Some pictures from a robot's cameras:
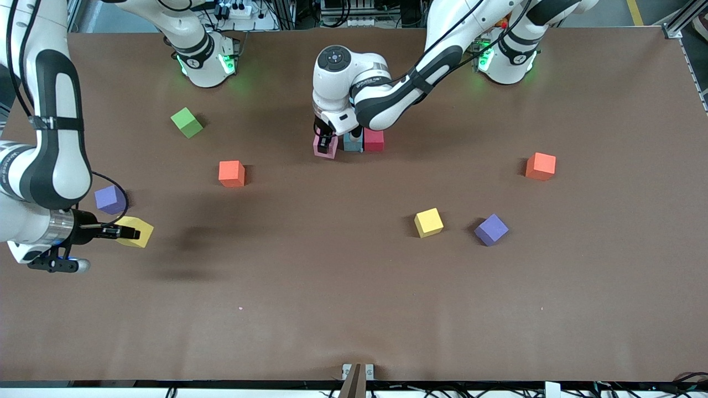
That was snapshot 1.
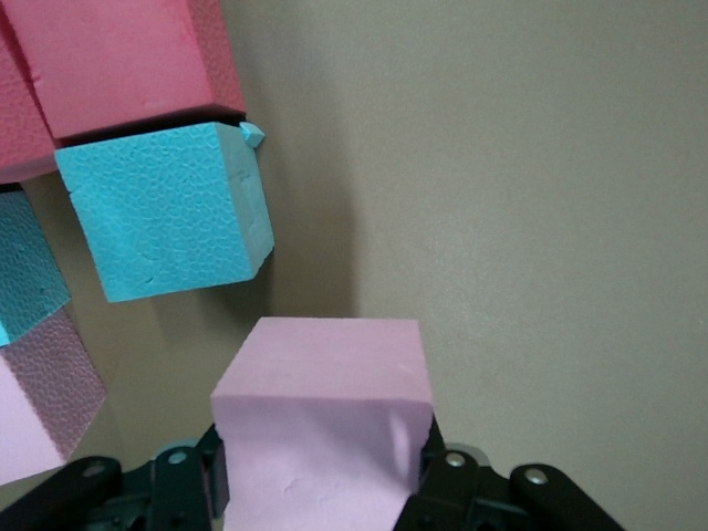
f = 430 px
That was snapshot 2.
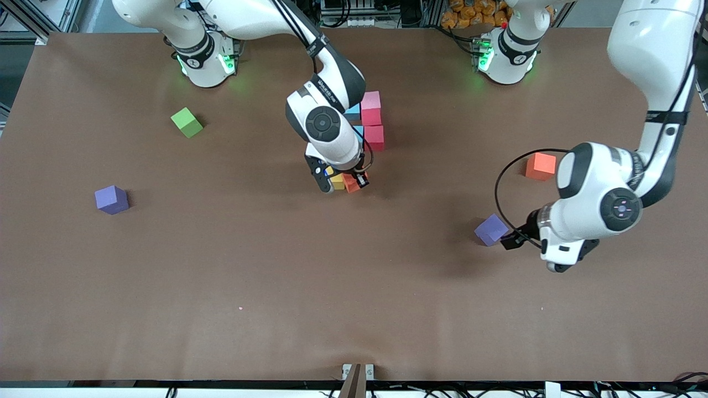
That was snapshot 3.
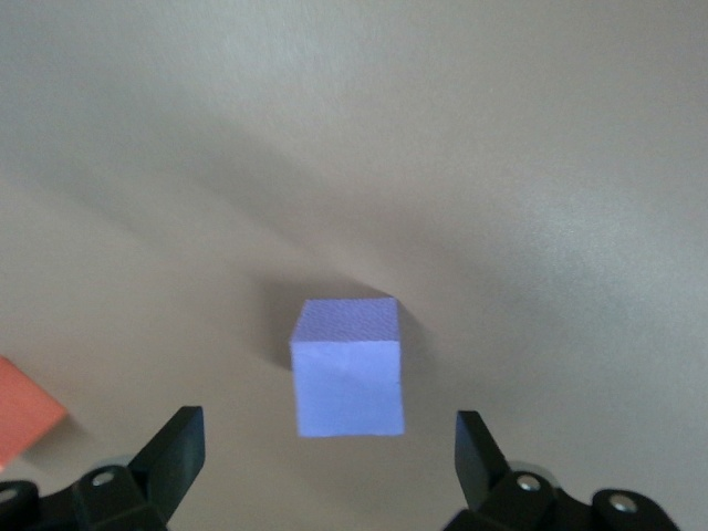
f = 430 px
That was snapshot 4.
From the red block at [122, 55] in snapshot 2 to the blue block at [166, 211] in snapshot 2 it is 53mm.
